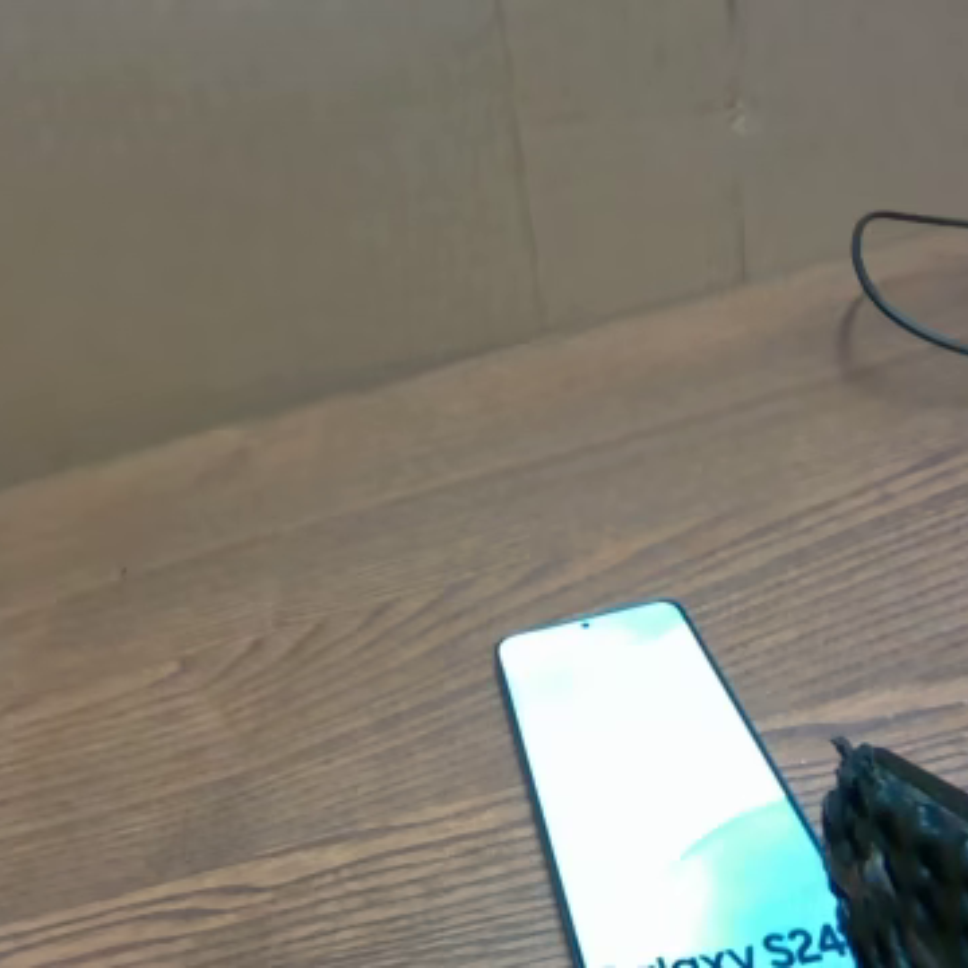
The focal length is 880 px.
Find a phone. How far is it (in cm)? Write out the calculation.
Location: (676, 834)
Edges: (544, 835), (779, 774)
Size in pixels = √((779 − 544)² + (835 − 774)²) = 243 px
True size ≈ 7.4 cm
Distance from the camera = focal length × true size ÷ size in pixels = 880 × 7.4 ÷ 243 = 26.8 cm
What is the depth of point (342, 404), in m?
0.609
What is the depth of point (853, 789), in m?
0.088
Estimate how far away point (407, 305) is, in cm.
61.6
